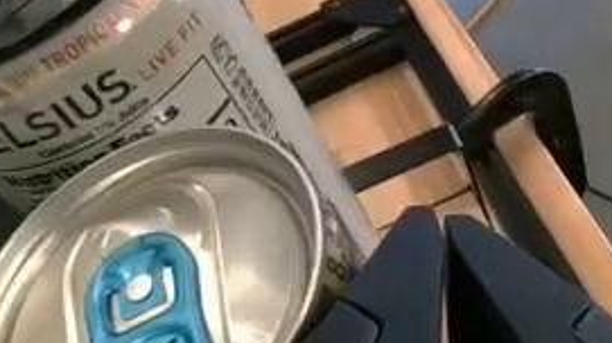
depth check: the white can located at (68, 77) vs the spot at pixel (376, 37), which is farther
I'd go with the spot at pixel (376, 37).
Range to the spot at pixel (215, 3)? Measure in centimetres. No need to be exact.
Depth: 12 cm.
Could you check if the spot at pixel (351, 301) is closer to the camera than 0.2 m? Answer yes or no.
yes
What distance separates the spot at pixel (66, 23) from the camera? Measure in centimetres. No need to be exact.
Maybe 10 cm.
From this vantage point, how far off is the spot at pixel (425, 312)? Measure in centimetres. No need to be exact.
Roughly 7 cm.
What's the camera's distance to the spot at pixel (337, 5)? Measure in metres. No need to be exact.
It's about 0.55 m away.
